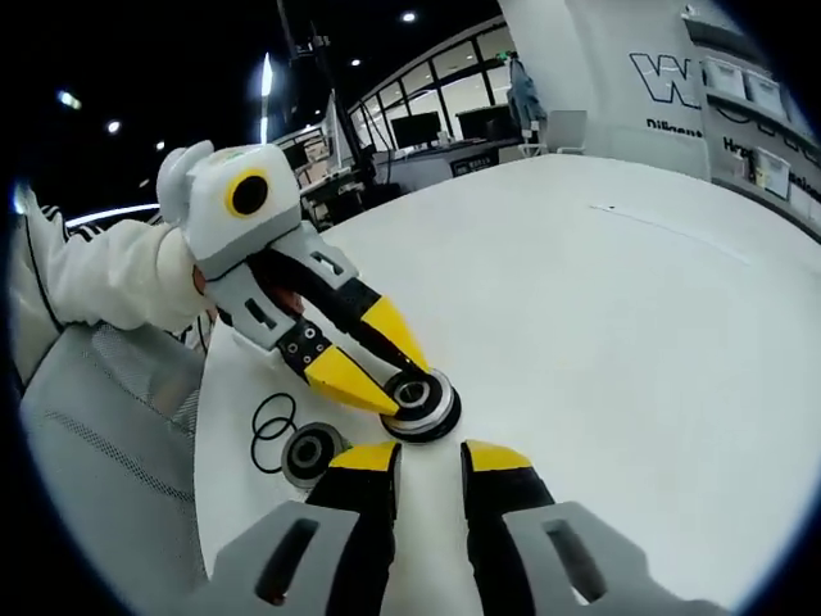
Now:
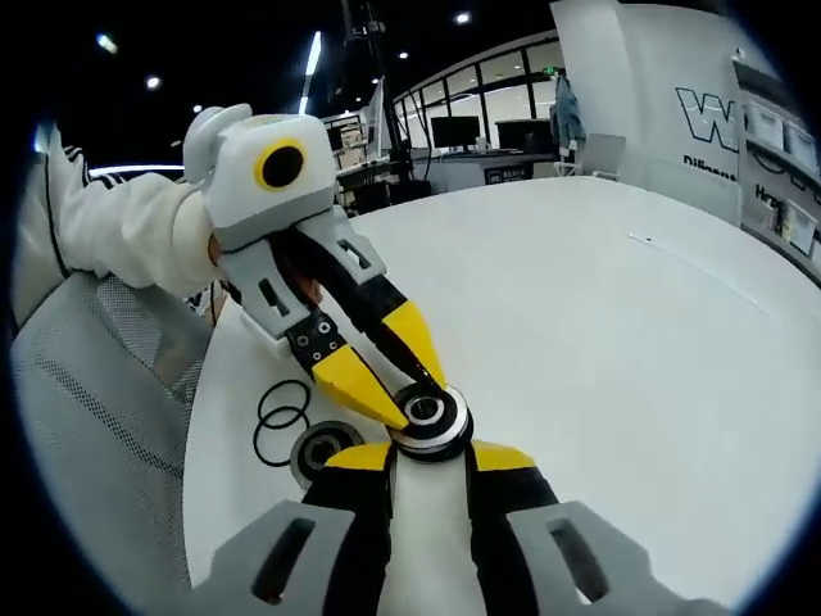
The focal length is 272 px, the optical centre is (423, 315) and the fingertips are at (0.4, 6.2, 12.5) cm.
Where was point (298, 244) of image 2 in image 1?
[275, 263]
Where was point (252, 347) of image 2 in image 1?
[246, 363]
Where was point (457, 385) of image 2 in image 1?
[439, 368]
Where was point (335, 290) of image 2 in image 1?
[315, 299]
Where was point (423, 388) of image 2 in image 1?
[409, 374]
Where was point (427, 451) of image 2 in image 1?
[418, 431]
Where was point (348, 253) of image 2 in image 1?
[322, 263]
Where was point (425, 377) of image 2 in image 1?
[408, 364]
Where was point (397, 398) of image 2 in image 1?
[386, 387]
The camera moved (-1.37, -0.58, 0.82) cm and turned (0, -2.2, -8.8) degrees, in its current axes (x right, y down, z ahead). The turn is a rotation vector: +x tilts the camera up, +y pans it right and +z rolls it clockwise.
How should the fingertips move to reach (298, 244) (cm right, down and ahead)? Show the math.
Same point in image 1: (275, 263)
Lens distortion: too large to triangulate
Depth by eye ≈ 14.6 cm
Right of the camera ≈ -7.5 cm
Down from the camera ≈ -4.3 cm
From the fingertips = (right, down, depth) − fingertips = (-7.5, -4.3, 14.6) − (0.4, 6.2, 12.5) = (-7.9, -10.5, 2.1) cm
If I closed now, would that point be between the fingertips? no
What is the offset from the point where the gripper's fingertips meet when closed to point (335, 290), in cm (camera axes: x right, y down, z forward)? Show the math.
Same point in image 1: (315, 299)
Lens distortion: too large to triangulate
Depth by eye ≈ 14.9 cm
Right of the camera ≈ -5.0 cm
Down from the camera ≈ -1.4 cm
From the fingertips = (right, down, depth) − fingertips = (-5.0, -1.4, 14.9) − (0.4, 6.2, 12.5) = (-5.4, -7.6, 2.4) cm
If I closed now, would that point be between the fingertips? no
